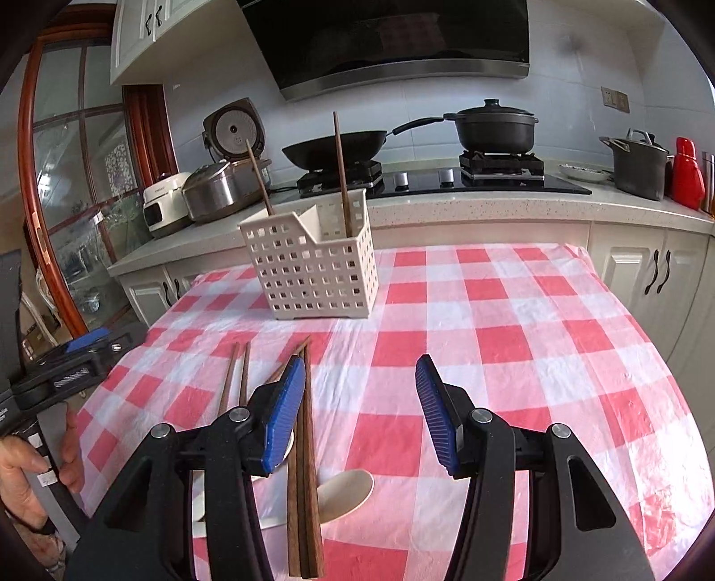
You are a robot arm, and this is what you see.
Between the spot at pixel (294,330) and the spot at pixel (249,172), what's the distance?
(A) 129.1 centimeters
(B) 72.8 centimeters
(B) 72.8 centimeters
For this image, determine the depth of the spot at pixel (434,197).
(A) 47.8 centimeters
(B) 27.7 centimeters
(A) 47.8 centimeters
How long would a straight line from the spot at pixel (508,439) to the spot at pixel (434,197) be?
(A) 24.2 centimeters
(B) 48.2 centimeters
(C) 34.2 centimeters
(B) 48.2 centimeters
